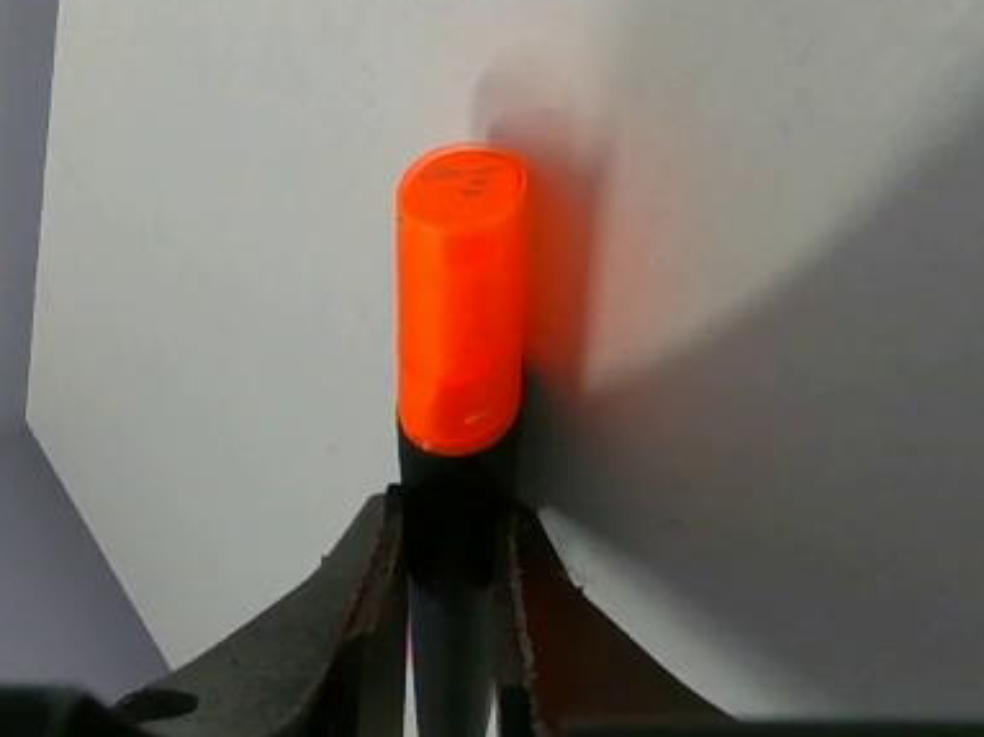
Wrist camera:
Question: I need the distance from the fingertips to the orange cap at (463, 196). [inches] Just the number.
Answer: 2

